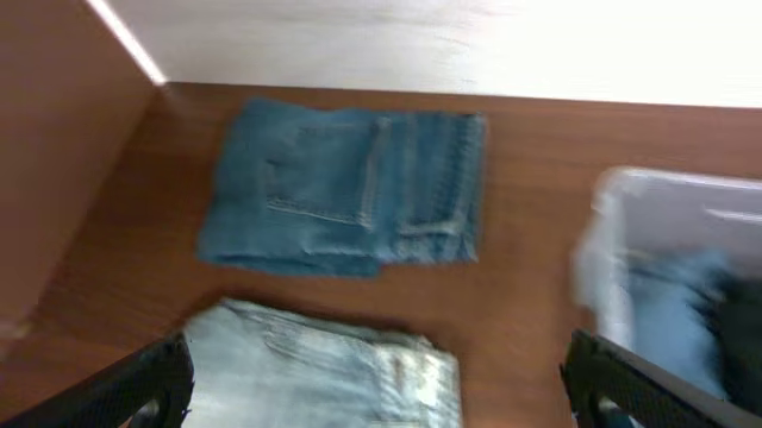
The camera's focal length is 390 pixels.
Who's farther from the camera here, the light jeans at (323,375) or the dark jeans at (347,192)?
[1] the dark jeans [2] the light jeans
1
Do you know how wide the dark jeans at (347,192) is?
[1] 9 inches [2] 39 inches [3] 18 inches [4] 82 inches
1
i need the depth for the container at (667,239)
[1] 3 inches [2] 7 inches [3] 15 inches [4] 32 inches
3
